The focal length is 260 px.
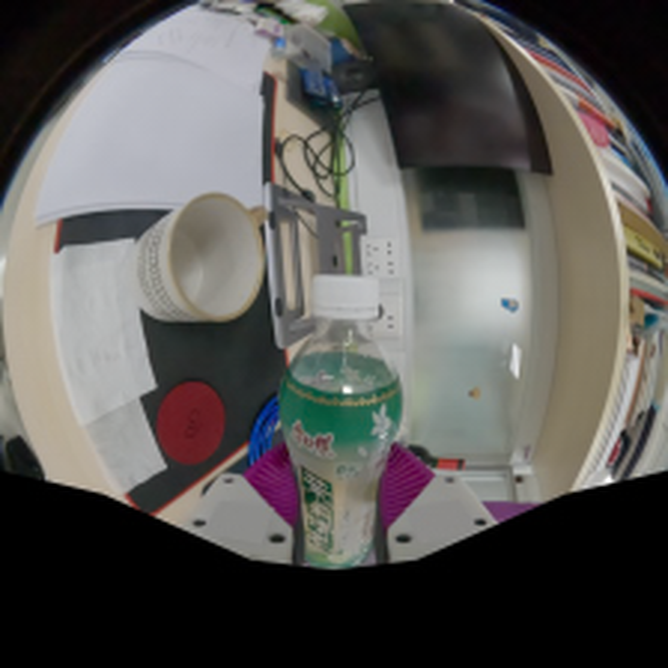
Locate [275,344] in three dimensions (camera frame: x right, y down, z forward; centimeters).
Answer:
(-7.9, 1.5, 34.4)

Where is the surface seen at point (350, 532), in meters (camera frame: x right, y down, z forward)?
(0.009, 0.115, 0.117)

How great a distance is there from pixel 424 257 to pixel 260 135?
0.382 metres

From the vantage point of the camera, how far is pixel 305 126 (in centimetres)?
38.0

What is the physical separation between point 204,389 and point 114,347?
0.105 meters

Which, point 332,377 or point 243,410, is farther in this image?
point 243,410

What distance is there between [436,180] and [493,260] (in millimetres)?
202

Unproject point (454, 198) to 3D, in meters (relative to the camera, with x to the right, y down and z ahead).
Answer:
(0.244, -0.274, 0.438)

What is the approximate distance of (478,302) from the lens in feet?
1.523

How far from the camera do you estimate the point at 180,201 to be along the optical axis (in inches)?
7.40

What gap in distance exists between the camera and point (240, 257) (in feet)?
0.634

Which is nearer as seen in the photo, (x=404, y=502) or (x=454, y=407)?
(x=404, y=502)

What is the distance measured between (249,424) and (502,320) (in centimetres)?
48.8

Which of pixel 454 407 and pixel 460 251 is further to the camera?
pixel 454 407

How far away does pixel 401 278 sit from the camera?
48.8 cm

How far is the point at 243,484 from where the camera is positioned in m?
0.090

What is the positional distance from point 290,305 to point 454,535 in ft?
1.134

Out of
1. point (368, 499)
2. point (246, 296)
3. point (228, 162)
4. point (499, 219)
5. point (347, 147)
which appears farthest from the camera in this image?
point (347, 147)

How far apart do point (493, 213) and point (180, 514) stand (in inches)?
26.85

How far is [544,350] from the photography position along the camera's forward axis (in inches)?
15.77

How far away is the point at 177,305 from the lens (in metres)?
0.135

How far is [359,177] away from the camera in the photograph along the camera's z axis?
483mm

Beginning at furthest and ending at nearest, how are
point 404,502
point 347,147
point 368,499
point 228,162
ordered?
point 347,147, point 228,162, point 368,499, point 404,502
